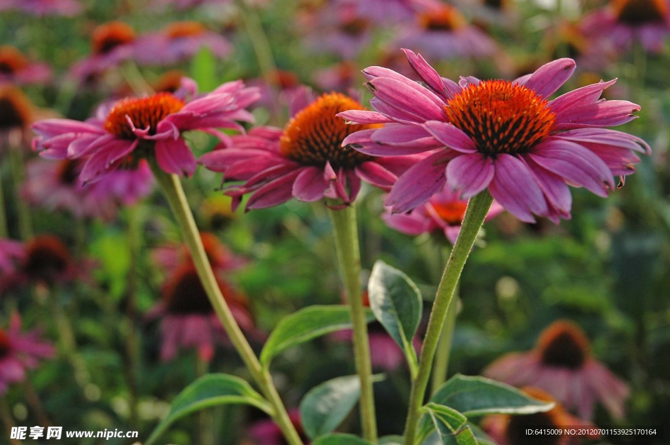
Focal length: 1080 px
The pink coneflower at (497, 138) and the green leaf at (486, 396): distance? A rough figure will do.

approximately 9 cm

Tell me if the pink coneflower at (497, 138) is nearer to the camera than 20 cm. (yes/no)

no

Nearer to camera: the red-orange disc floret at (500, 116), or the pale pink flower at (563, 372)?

the red-orange disc floret

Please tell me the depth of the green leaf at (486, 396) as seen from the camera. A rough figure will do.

approximately 37 cm

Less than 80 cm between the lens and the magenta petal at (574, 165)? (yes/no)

yes

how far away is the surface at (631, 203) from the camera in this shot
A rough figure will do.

approximately 80 cm

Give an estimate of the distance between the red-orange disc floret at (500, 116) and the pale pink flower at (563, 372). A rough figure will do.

approximately 35 cm

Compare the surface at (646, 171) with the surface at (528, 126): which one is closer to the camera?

the surface at (528, 126)

